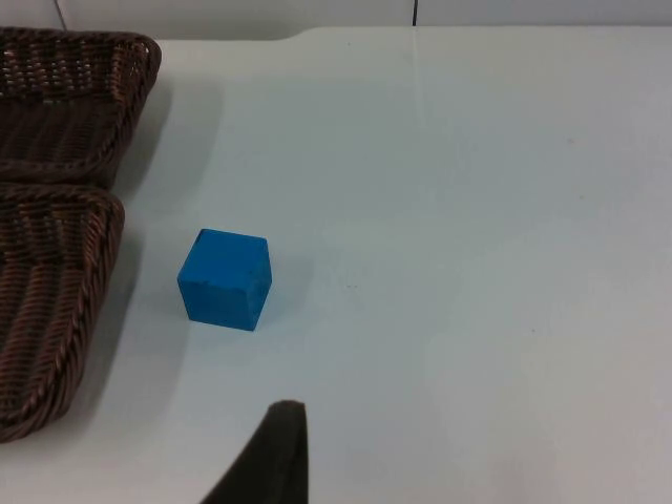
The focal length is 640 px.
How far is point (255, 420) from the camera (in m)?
0.422
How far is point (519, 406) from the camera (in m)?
0.427
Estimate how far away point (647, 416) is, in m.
0.422
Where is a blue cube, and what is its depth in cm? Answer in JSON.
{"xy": [224, 279], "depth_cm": 43.4}
